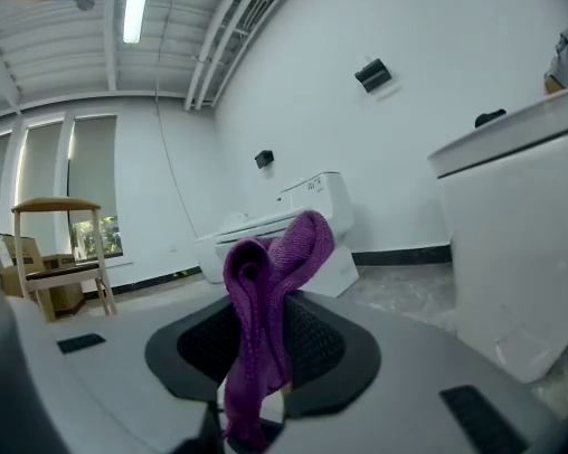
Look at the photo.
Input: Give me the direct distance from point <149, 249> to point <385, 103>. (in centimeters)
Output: My estimate is 253.2 cm.
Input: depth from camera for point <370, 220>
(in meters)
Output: Depth: 0.967 m.
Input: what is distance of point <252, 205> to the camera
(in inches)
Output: It's roughly 75.4 in from the lens.
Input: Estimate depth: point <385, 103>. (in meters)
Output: About 0.706 m.
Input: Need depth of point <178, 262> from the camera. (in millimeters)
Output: Its depth is about 1846 mm.
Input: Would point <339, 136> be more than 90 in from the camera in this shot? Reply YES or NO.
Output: NO
